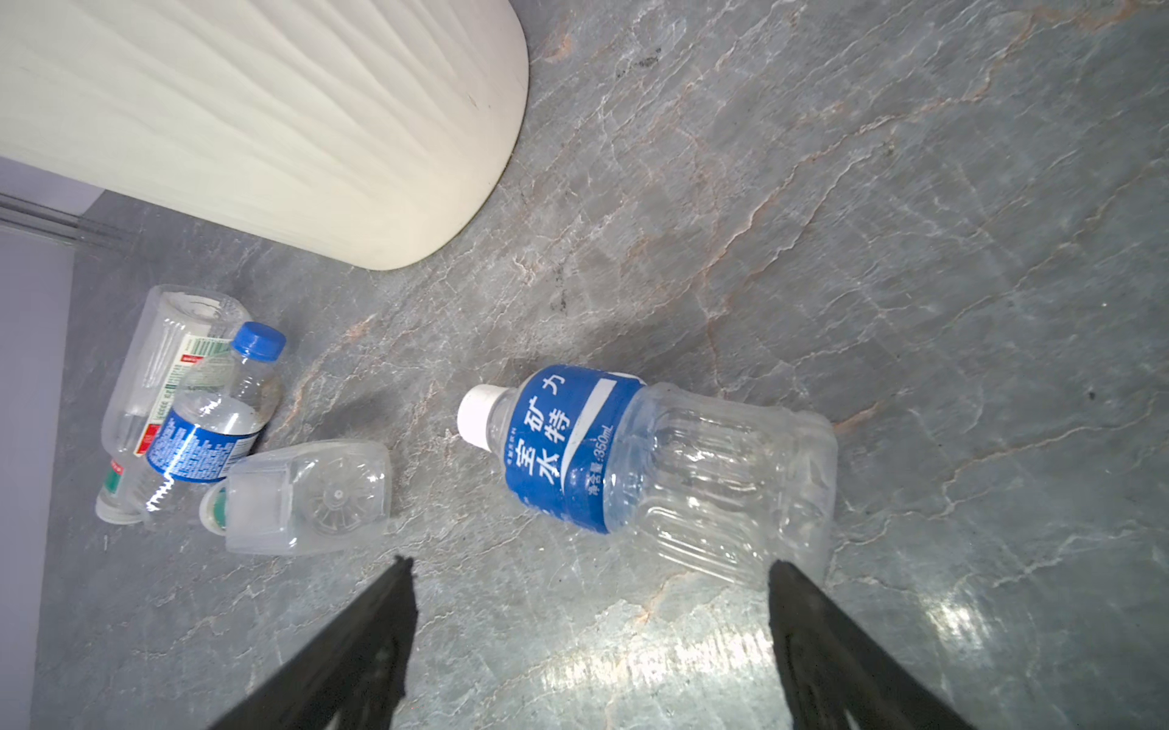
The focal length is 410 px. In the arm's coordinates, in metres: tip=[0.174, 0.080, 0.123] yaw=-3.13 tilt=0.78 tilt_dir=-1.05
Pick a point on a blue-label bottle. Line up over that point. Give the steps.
Blue-label bottle: pixel (632, 461)
Spot straight below the gripper: (690, 509)
Gap right in the image ≈ -0.010 m
Gap up in the image ≈ 0.023 m
Image right, in the arm's axes = (cos(yaw), sin(yaw)) = (cos(-3.13), sin(-3.13)) = (-1.000, -0.012)
Image up, in the arm's axes = (-sin(yaw), cos(yaw)) = (0.012, -1.000)
Move = gap right × image right + gap up × image up = -0.010 × (-1.000, -0.012) + 0.023 × (0.012, -1.000) = (0.010, -0.023) m
Target = tip + move = (0.174, 0.080) + (0.010, -0.023) = (0.184, 0.057) m
Length of the move = √(0.010² + (-0.023)²) = 0.025 m
Lined up already (within 0.02 m)? 0.025 ≥ 0.02, so no
